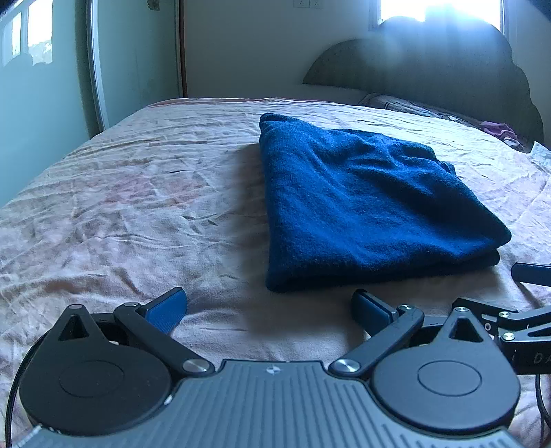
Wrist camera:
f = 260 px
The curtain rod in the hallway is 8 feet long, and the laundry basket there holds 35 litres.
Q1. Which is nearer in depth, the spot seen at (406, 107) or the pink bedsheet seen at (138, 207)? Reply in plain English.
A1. Between the spot seen at (406, 107) and the pink bedsheet seen at (138, 207), the one closer to the camera is the pink bedsheet.

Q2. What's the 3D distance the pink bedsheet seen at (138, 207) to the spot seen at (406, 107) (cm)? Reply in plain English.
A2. As the crow flies, the pink bedsheet seen at (138, 207) to the spot seen at (406, 107) is 109.2 cm.

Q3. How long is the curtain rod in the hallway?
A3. The curtain rod in the hallway is 8 feet long.

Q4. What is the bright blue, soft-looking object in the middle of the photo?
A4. It is a folded piece of blue fabric.

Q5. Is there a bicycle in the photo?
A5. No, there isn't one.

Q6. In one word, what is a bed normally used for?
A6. Sleeping

